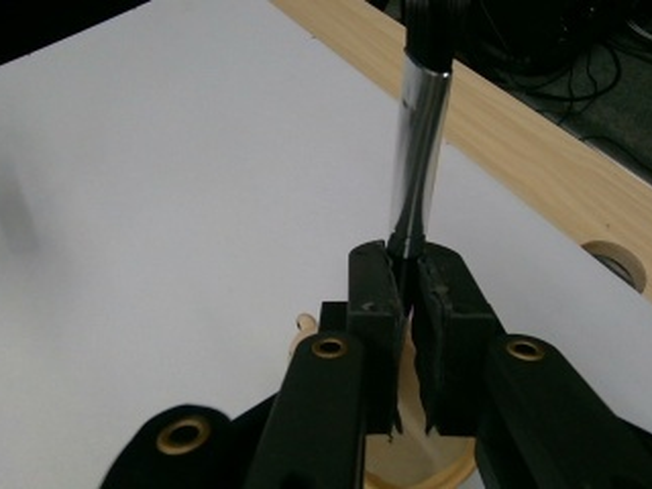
What's the range from the camera to point <600, 324> (cm)? Tell me briefly.
Maybe 25.8 cm.
What's the range from the camera to the wooden strip located at <614, 263> (cm)? Tell me briefly.
Maybe 30.0 cm.
What's the range from the camera to point <620, 339> (cm)? Tell me briefly.
Maybe 25.2 cm.
What's the range from the camera to point <455, 80> (cm)? Tell me briefly.
Maybe 41.7 cm.
What's the range from the camera to point <135, 210> (cm)? Tell me briefly.
Maybe 36.3 cm.
What's the range from the camera to point <204, 227> (cm)? Tell me briefly.
Maybe 34.1 cm.
Give the range difference of point <49, 58> relative to point <216, 176>. Give it in cm. Tell me briefly.
Around 13.0 cm deeper.
How far is point <204, 227> located from the wooden strip located at <614, 263> (cm)? Answer in a sentence.
I'd say 30.0 cm.
